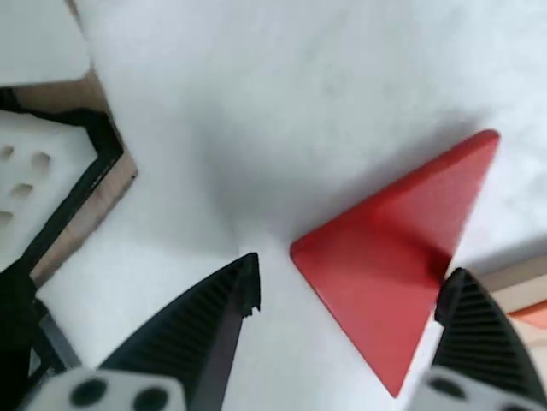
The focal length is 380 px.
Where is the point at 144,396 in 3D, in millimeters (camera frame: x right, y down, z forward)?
(-26, 35, 71)

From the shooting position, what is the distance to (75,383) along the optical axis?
0.072 m

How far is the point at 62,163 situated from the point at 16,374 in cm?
9.1

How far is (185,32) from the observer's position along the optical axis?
100 millimetres

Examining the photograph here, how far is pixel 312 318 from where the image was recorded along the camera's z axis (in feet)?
0.446

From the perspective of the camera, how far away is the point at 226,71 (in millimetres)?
103

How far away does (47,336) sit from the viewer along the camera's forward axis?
135 millimetres

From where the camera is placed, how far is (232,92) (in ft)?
0.346

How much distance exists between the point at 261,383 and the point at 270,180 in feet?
0.270

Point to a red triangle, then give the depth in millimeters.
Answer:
[389,249], 123 millimeters

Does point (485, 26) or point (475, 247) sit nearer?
point (485, 26)

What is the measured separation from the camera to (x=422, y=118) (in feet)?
0.354

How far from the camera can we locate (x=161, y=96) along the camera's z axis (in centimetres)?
10.6

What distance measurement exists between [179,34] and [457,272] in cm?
10.4

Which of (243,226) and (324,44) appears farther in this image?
(243,226)

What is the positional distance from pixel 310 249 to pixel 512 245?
65mm

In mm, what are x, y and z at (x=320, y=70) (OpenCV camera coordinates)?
(10, -36, 103)
